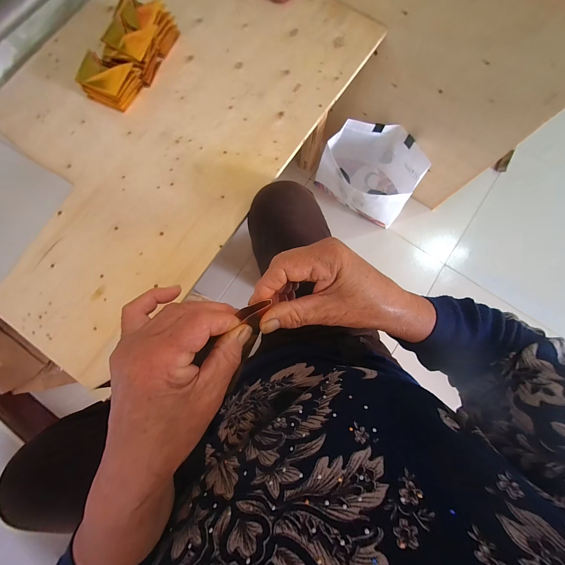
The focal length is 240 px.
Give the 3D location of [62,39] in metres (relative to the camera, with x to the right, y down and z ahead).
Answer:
(-0.536, -0.594, 0.589)

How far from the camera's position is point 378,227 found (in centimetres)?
93.4

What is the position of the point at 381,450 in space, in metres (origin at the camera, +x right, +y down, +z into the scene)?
(0.078, 0.131, 0.188)

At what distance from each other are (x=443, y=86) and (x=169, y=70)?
67.9 centimetres

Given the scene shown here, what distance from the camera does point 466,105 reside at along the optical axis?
627 mm

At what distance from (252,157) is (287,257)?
1.382ft

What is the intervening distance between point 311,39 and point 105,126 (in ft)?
1.686

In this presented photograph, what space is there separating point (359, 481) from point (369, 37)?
854mm

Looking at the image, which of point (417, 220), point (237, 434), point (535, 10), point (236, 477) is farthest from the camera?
point (417, 220)

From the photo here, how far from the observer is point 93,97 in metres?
0.531

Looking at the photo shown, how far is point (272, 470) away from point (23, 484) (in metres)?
0.453

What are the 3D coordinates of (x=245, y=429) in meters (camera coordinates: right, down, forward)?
(-0.042, 0.166, 0.272)

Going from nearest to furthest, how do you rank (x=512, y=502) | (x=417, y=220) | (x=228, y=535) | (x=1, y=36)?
(x=512, y=502), (x=228, y=535), (x=1, y=36), (x=417, y=220)

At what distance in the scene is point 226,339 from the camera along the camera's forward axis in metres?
0.171

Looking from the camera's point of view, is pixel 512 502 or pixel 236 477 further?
pixel 236 477

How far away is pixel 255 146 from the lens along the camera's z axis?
51.5cm

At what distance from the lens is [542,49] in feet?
1.567

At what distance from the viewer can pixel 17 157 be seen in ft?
1.769

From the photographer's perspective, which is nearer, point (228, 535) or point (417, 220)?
point (228, 535)

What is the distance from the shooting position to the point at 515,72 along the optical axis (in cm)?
52.7

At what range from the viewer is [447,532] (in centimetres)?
14.0

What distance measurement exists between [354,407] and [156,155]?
587 millimetres

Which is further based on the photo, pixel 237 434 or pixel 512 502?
pixel 237 434
